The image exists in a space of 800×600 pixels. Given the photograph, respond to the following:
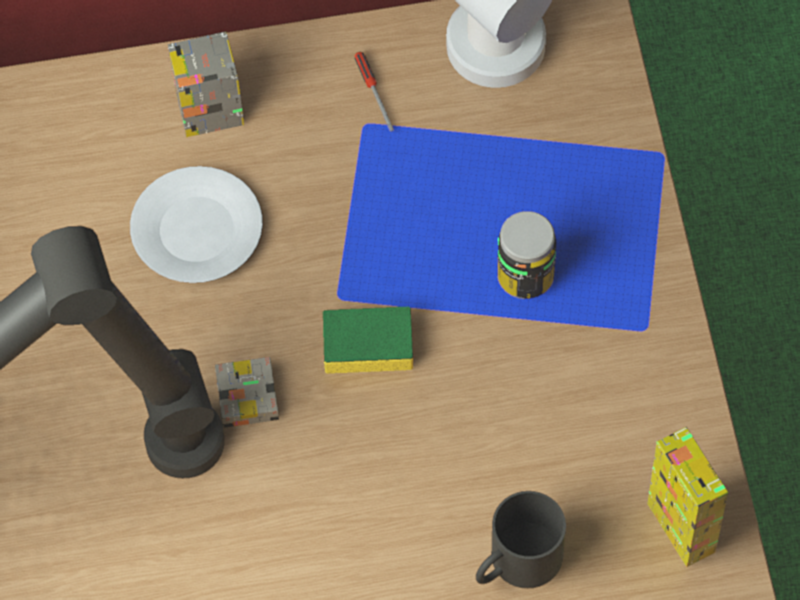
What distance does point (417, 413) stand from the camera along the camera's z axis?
135.19 inches

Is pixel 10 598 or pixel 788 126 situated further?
pixel 788 126

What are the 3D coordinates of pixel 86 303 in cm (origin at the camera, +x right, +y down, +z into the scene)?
(-32.6, 0.4, 295.7)

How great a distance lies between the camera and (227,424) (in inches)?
134.73

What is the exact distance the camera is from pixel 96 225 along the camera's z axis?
11.680 feet

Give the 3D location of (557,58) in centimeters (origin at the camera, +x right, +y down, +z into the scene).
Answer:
(20.3, -31.1, 365.8)

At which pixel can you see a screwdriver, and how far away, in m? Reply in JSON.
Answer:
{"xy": [371, 82], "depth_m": 3.631}

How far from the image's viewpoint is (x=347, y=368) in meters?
3.448

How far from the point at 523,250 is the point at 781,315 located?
3.566 ft

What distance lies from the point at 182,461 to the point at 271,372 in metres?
0.158

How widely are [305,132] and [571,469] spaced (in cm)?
57.1

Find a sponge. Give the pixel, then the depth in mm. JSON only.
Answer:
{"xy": [367, 339], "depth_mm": 3439}

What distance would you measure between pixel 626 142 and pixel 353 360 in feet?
1.543

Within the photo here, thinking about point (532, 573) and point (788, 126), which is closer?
point (532, 573)

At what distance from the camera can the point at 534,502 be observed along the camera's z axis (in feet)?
10.846

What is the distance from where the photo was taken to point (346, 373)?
11.352 feet

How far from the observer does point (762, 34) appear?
463.1 cm

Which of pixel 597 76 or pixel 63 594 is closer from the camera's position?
pixel 63 594

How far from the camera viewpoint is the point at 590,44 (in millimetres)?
3667
